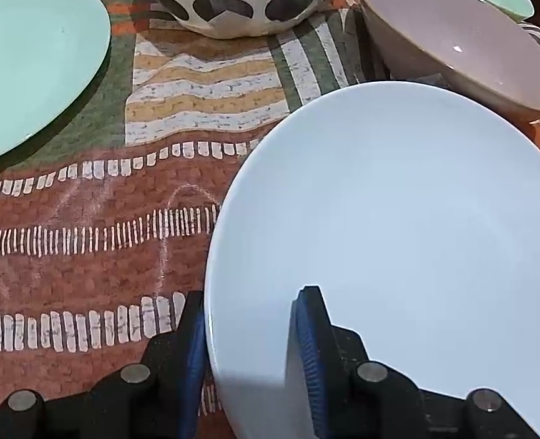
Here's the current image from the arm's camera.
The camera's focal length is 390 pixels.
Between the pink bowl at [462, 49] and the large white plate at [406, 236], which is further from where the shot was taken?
Probably the pink bowl.
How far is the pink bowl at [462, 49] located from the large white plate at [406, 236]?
191 mm
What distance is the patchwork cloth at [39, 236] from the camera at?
Around 151 mm.
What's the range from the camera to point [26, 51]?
Close to 201 mm.
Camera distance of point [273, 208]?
The camera is 132 mm from point [273, 208].
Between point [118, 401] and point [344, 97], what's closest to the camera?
Point [118, 401], it seems.
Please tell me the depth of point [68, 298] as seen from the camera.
144 mm, roughly.
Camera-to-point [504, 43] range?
That's 234 mm.
